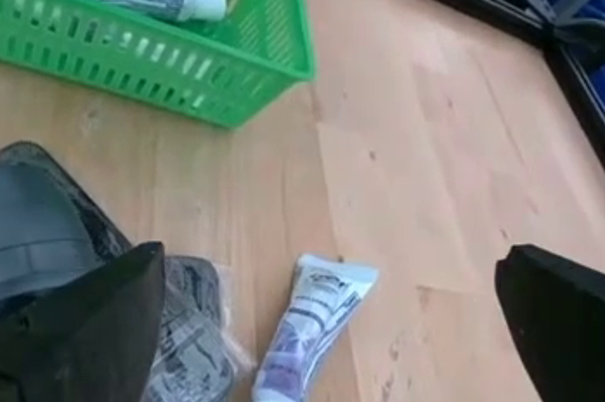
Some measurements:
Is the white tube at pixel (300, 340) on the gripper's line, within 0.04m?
no
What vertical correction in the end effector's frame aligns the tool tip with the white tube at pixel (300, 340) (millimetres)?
79mm down
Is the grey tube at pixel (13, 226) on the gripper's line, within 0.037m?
no
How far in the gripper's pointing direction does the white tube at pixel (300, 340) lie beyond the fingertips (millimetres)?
83mm
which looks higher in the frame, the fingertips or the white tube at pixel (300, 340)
the fingertips
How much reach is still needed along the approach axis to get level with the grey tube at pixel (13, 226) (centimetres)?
5cm
